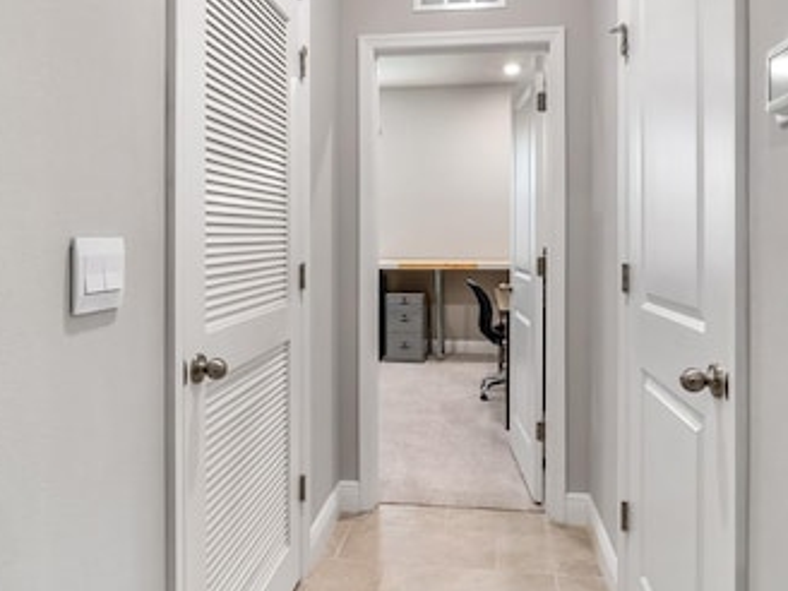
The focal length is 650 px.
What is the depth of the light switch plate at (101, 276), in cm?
106.5
